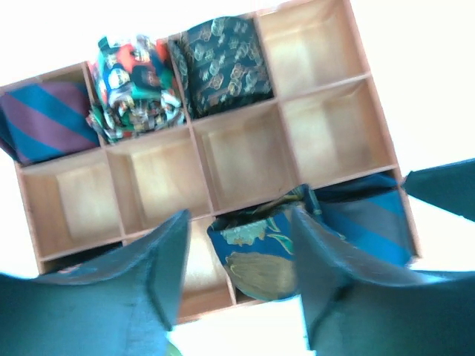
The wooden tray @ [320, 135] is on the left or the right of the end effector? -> Easy: right.
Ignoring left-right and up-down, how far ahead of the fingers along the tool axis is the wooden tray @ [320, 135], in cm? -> 14.7 centimeters forward.
